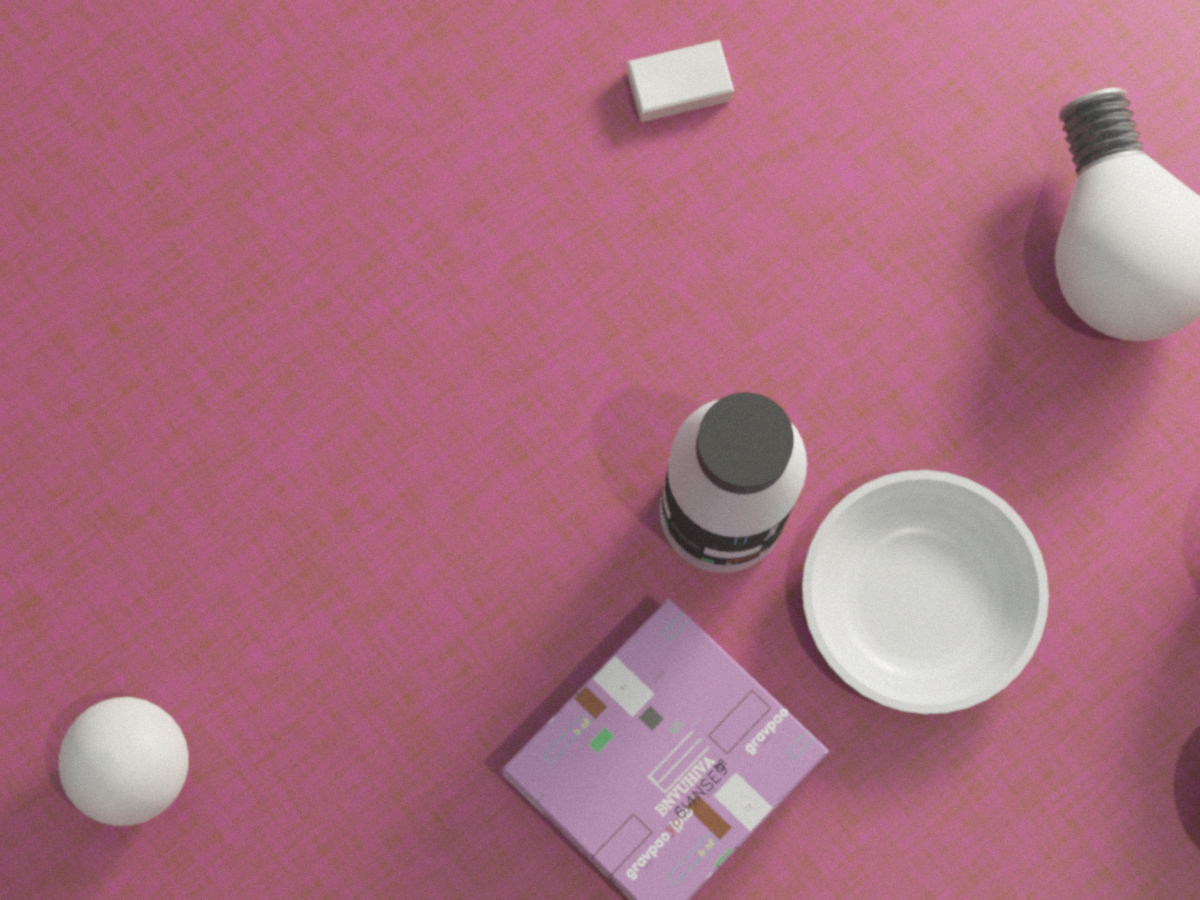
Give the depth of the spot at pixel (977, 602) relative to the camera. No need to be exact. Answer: ~86 centimetres.
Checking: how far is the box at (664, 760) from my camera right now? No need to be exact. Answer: ~82 centimetres.
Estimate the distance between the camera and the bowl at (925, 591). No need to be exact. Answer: ~86 centimetres.
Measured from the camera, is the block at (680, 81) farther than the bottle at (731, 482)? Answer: Yes.
